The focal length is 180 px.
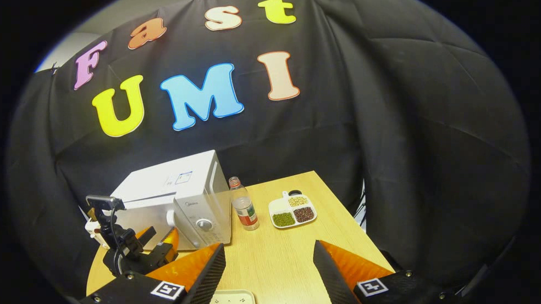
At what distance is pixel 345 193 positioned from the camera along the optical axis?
0.98m

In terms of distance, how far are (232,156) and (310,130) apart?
0.42m

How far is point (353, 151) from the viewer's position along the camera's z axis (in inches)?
35.99

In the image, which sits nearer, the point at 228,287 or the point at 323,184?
the point at 228,287

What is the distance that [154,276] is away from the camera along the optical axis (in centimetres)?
6.3

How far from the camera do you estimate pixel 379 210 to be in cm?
71.1

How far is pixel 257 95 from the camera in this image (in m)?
0.80

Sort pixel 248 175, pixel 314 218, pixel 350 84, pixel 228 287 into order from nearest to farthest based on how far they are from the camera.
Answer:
1. pixel 228 287
2. pixel 314 218
3. pixel 350 84
4. pixel 248 175

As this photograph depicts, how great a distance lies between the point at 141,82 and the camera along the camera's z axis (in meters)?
0.61

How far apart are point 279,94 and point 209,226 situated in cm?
71.3

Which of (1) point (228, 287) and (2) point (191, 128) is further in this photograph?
(2) point (191, 128)

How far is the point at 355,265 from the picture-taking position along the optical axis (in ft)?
0.28

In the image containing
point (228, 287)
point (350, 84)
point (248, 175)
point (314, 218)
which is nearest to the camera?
point (228, 287)

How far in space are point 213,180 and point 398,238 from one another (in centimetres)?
93.3

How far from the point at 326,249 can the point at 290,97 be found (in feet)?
2.69

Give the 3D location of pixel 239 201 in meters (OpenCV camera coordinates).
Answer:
(-0.091, 0.167, 0.498)

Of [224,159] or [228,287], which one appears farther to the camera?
[224,159]

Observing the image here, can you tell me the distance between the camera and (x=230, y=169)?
86.4cm

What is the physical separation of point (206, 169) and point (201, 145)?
0.33m

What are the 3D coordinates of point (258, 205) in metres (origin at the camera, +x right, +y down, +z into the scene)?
(-0.046, 0.237, 0.654)

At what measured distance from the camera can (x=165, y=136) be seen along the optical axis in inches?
28.95

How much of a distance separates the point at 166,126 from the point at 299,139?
2.190ft

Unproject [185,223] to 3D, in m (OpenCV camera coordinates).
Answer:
(-0.229, 0.212, 0.393)
